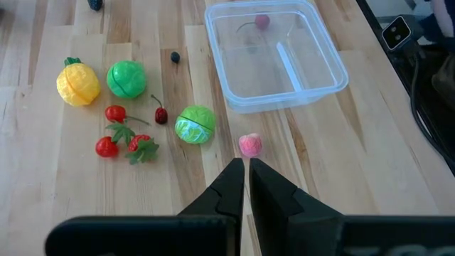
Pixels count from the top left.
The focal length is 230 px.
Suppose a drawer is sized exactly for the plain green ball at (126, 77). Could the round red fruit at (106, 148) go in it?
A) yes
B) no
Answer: A
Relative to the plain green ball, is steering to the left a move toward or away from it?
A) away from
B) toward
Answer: B
